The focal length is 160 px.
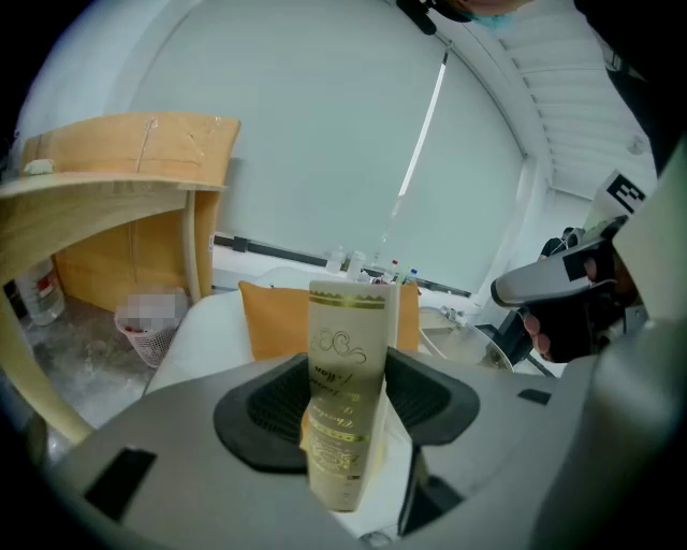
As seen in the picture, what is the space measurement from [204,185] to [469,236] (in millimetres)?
1817

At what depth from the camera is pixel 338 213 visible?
867mm

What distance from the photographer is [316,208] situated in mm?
819

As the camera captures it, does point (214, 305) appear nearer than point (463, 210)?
Yes

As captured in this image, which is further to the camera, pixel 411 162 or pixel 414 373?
pixel 411 162

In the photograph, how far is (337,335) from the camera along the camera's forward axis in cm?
8.7

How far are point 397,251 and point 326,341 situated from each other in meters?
1.10

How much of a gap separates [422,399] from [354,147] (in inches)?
38.99

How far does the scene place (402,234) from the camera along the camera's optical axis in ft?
3.46

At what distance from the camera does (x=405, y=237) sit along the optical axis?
42.29 inches

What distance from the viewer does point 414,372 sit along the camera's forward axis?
7.7 cm

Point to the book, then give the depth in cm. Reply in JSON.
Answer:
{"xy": [346, 322], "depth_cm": 8.6}

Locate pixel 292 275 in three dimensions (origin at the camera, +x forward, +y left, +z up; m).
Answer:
(0.508, 0.168, -0.003)

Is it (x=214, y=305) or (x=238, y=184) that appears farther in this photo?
(x=238, y=184)

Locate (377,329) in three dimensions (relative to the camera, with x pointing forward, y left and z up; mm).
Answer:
(87, -18, -31)

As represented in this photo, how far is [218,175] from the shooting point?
458 millimetres

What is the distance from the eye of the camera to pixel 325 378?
92 millimetres

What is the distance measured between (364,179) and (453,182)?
2.462ft
